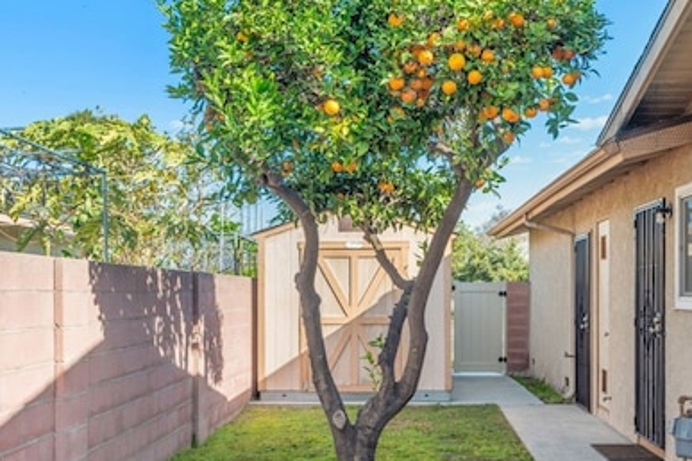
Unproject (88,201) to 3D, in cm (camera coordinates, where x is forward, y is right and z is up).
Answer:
(643, -210, 24)

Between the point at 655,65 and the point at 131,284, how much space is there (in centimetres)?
427

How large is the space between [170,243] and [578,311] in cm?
540

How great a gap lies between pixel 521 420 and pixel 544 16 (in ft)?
16.7

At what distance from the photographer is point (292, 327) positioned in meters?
10.6

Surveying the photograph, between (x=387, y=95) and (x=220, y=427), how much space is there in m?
4.94

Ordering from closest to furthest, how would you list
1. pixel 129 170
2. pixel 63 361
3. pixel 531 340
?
pixel 63 361
pixel 129 170
pixel 531 340

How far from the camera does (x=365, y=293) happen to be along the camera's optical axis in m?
10.5

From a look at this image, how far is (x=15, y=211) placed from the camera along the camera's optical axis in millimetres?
5191

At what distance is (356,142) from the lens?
5.04 metres

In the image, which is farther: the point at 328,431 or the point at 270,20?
the point at 328,431

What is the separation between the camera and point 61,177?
18.8 ft

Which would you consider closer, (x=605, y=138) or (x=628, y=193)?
(x=605, y=138)

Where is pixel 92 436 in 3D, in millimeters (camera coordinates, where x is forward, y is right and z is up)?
(5231, -1693, -1385)

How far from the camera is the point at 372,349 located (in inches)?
415

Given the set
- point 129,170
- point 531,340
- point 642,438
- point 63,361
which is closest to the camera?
point 63,361

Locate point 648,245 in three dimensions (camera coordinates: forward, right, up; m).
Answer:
(6.95, 2.81, -0.14)

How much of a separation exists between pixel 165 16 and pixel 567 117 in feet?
9.23

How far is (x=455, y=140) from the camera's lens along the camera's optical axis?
523 cm

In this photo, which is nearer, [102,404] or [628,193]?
[102,404]

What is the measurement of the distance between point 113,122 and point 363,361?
4.44 meters

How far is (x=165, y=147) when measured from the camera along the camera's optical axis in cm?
880

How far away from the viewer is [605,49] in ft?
17.1
